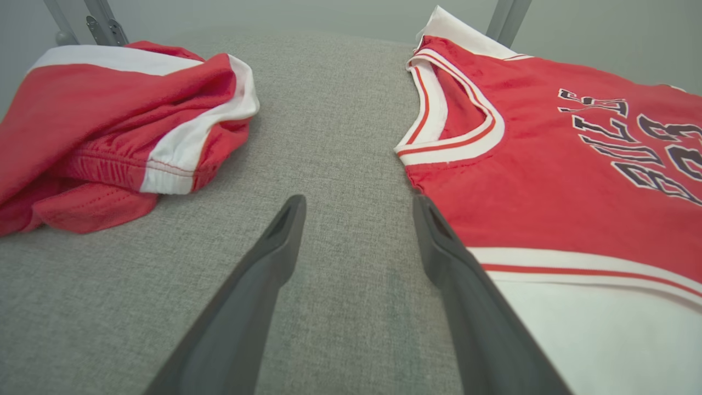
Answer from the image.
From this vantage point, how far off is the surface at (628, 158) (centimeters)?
19.2
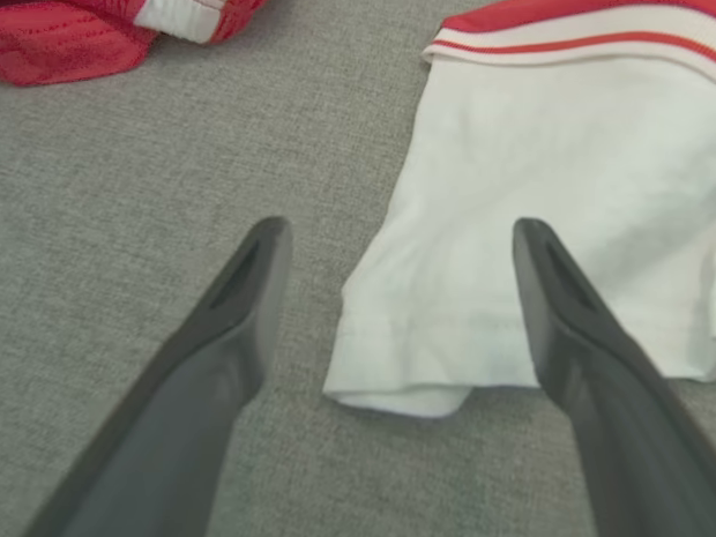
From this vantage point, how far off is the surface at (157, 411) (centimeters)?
7.1
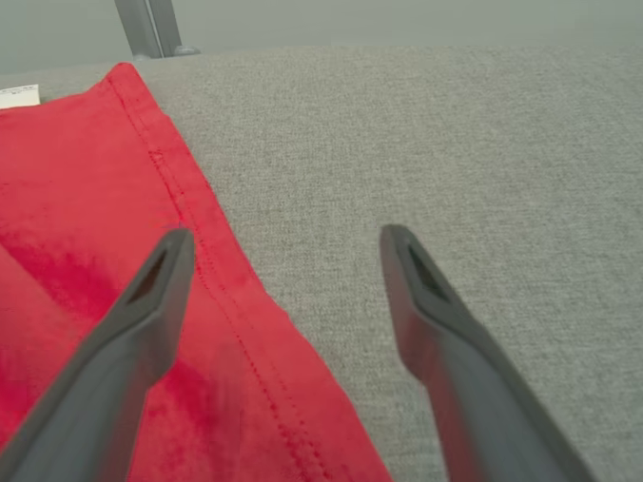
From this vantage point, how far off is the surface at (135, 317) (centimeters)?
7.9
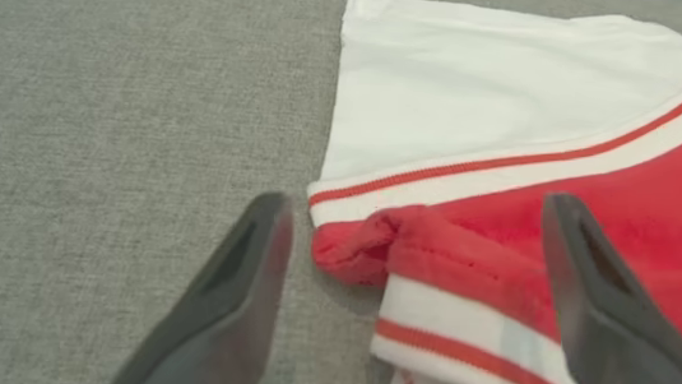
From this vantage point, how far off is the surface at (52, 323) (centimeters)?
15.1
